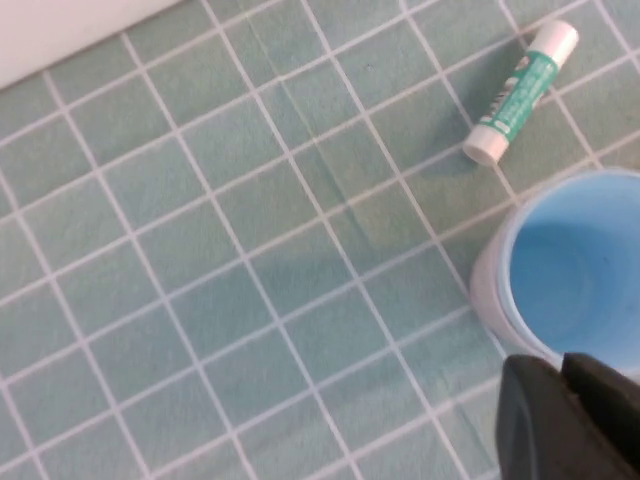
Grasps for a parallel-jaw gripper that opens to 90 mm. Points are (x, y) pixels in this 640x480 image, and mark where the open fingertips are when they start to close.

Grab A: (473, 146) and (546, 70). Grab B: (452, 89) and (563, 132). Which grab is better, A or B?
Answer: B

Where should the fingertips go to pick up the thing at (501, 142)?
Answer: [[486, 75], [552, 116]]

